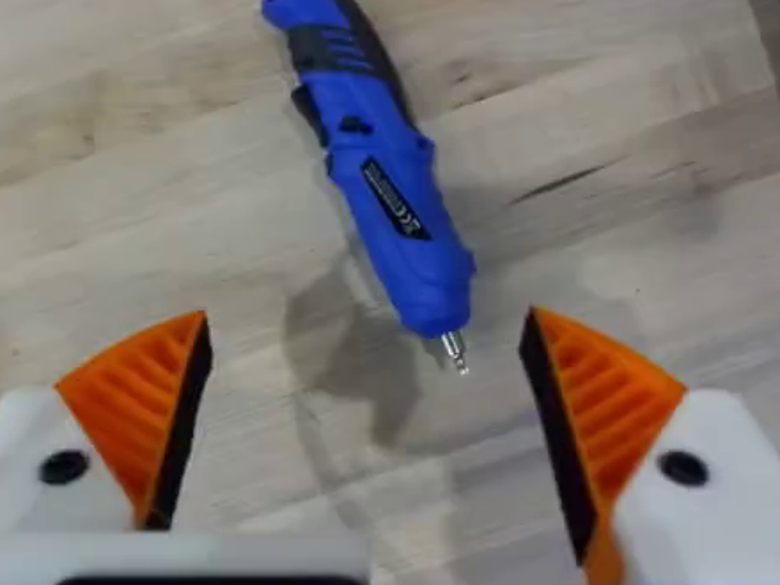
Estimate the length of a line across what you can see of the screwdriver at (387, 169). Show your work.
Real span ≈ 5.3 cm
Edges: (342, 191), (433, 147)
Span in the image = √((433 − 342)² + (191 − 147)²) = 101 px
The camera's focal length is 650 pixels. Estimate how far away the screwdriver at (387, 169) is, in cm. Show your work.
Depth = focal length × real span ÷ span in the image = 650 × 5.3 ÷ 101 = 34.1 cm
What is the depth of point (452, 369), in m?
0.36
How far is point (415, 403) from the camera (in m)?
0.36
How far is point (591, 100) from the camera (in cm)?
36.0
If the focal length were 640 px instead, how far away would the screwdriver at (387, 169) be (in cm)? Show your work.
Depth = focal length × real span ÷ span in the image = 640 × 5.3 ÷ 101 = 33.6 cm
